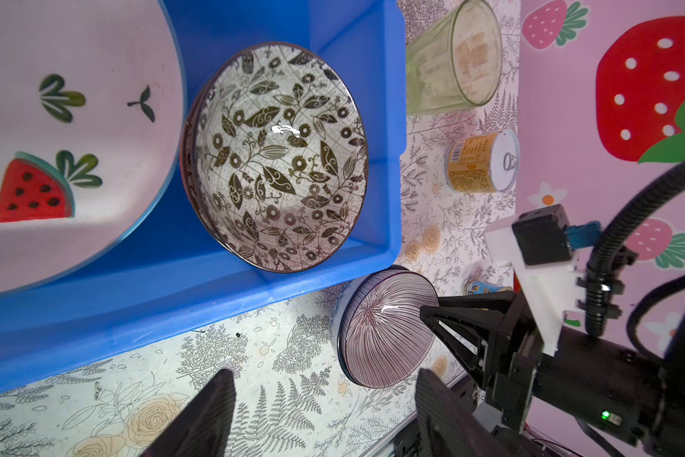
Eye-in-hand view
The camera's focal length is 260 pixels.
<question>To point the jaws dead-on at the black-white bowl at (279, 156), how much should they move horizontally and vertically in the gripper frame?</question>
<answer>Left by 3.4 cm; up by 4.6 cm</answer>
<question>Work out how much the end effector should move sideways and vertically to point at the orange-labelled can.</question>
<answer>Right by 19.8 cm; up by 1.2 cm</answer>
<question>You're looking through the wrist camera. How would you move to aim straight at the watermelon plate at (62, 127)?</question>
<answer>Left by 14.1 cm; up by 7.1 cm</answer>
<question>the move, not forward, that aims the claw at the green tumbler?</question>
<answer>Right by 10.7 cm; up by 11.3 cm</answer>
<question>What's the remaining forward stroke to the watermelon plate?</question>
<answer>9.2 cm</answer>
<question>Forward distance along the gripper's pointing direction, fingertips to the black-white bowl?</question>
<answer>14.1 cm</answer>
<question>How far does the hand have to reach forward to get level with the orange-labelled can?</question>
<answer>27.3 cm</answer>
